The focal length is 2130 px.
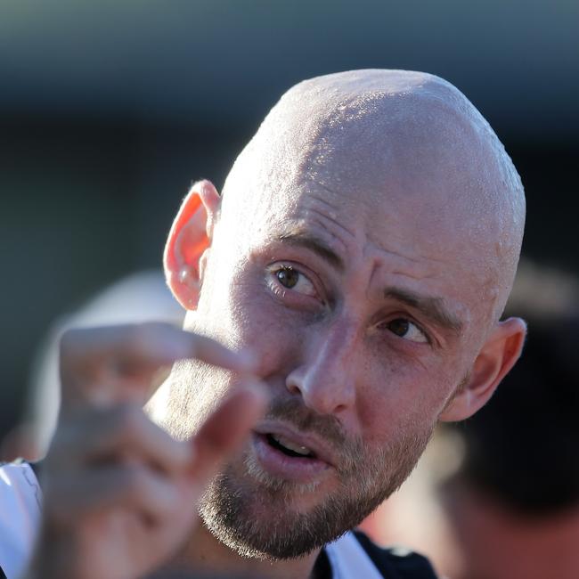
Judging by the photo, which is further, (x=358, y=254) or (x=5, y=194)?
(x=5, y=194)

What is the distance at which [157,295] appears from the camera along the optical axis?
32.9ft

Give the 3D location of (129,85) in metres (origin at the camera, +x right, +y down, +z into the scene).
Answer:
(-1.32, -1.68, 17.53)

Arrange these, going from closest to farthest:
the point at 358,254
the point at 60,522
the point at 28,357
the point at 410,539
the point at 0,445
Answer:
the point at 60,522, the point at 358,254, the point at 410,539, the point at 0,445, the point at 28,357

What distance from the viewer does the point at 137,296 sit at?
10.2 m

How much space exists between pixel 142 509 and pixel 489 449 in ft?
13.9

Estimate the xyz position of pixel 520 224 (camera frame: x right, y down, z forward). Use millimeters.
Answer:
(602, -168, 5543)

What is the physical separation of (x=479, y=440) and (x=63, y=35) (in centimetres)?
1061

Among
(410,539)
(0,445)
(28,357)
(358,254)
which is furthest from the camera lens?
(28,357)

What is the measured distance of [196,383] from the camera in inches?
197

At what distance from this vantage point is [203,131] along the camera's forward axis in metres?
18.0

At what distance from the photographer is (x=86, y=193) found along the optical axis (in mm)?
18469

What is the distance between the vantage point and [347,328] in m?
4.65

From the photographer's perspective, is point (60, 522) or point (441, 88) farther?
point (441, 88)

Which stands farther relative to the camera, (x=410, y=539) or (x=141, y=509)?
(x=410, y=539)

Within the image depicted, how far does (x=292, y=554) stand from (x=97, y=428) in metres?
2.26

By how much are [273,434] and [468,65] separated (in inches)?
510

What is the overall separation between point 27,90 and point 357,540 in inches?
464

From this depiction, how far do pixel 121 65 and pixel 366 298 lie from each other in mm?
12708

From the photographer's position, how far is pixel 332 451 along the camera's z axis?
4676mm

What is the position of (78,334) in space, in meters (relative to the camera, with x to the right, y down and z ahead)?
(-0.28, 0.06, 2.79)

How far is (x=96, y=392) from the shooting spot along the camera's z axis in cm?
278

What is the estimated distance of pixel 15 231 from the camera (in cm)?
1820
